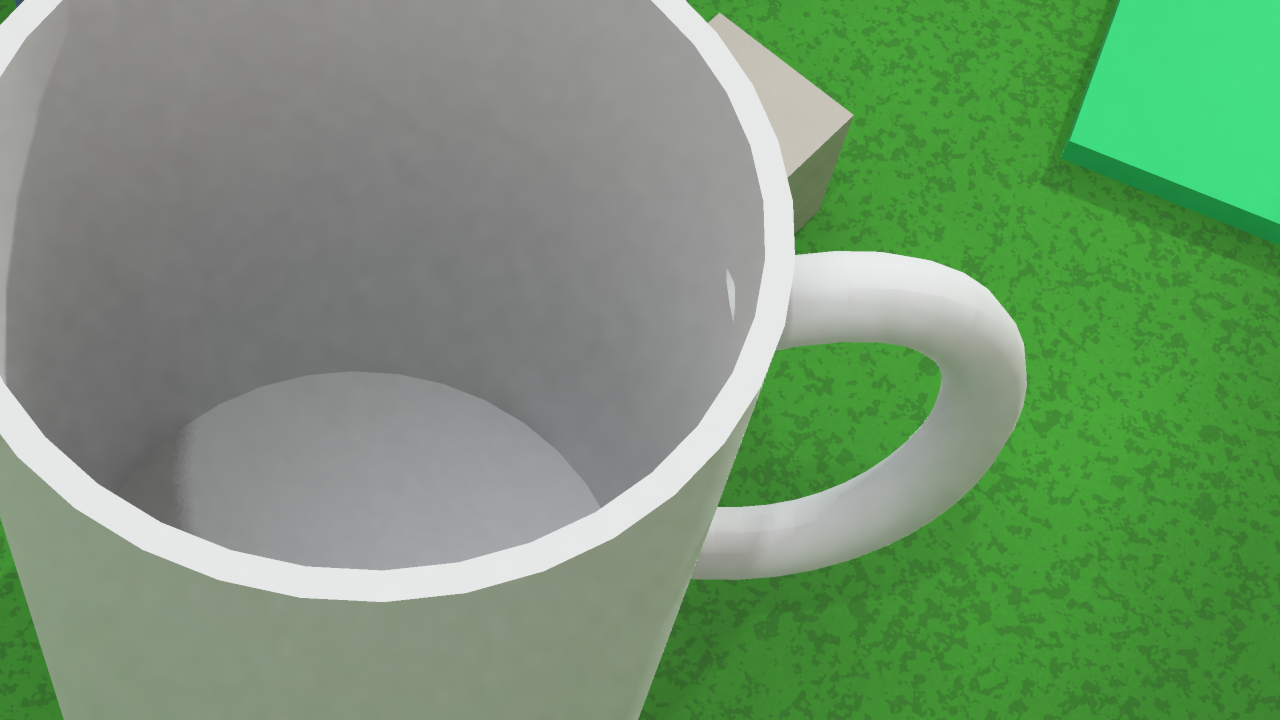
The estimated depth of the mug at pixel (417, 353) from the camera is 31.3 cm.
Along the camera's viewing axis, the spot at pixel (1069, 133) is 36.2 cm out.
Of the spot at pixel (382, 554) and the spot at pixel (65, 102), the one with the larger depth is the spot at pixel (382, 554).
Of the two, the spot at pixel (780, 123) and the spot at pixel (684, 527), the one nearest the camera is the spot at pixel (684, 527).
